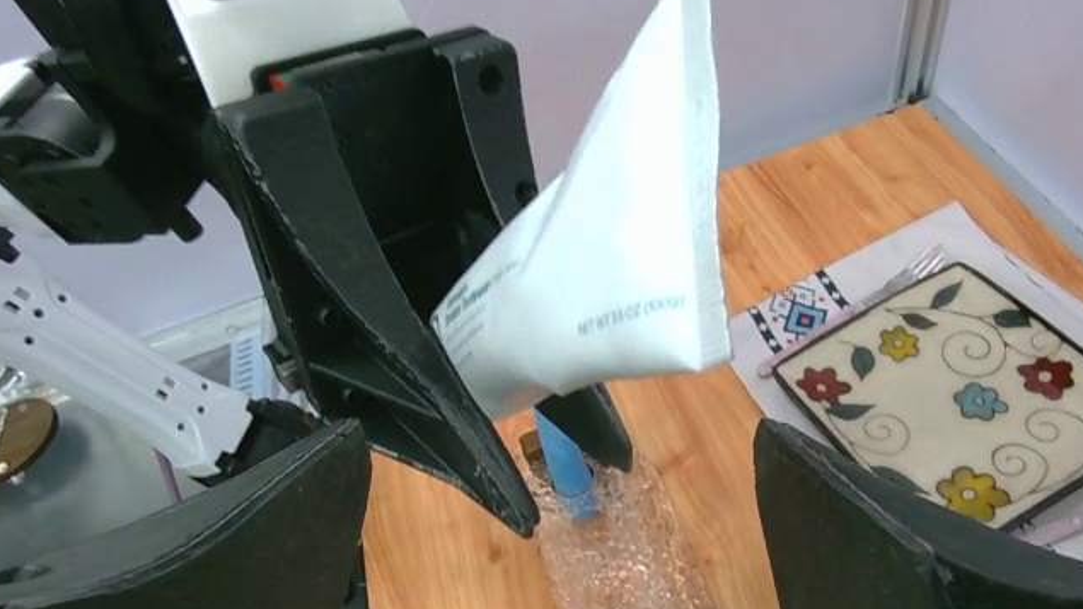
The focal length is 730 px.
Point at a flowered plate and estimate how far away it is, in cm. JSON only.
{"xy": [954, 393], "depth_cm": 60.2}
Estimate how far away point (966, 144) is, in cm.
78.5
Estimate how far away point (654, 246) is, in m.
0.085
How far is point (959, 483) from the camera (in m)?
0.557
